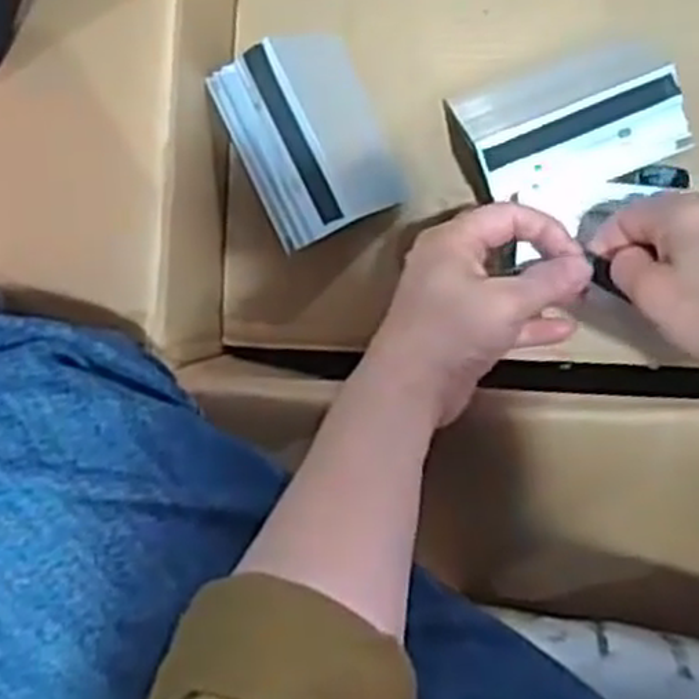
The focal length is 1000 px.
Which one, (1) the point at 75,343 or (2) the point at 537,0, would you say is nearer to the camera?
(1) the point at 75,343

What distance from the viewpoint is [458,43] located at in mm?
592

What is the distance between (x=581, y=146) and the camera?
546 millimetres

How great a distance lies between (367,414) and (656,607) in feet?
0.887

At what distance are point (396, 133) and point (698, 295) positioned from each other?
0.789 feet

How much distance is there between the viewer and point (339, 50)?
1.928 ft

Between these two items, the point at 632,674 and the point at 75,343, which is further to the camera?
the point at 632,674

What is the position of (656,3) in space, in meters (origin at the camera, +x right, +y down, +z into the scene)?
(0.189, -0.211, 0.592)

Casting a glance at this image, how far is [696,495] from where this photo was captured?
0.536 metres

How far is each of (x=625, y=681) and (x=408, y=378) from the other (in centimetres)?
22.8

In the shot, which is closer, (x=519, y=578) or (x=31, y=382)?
(x=31, y=382)

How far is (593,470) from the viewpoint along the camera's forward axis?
52.7 cm

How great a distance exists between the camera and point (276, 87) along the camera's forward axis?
538mm

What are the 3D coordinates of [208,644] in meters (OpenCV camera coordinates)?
(-0.045, 0.091, 0.342)

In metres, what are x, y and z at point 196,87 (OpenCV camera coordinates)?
(-0.087, -0.149, 0.551)

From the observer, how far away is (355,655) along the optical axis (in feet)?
1.152

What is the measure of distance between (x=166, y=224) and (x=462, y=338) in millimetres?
172

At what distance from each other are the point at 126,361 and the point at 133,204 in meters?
0.122

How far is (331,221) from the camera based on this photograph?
54.4 cm

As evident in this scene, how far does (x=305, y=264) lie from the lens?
60.6cm

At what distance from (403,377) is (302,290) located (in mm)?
190
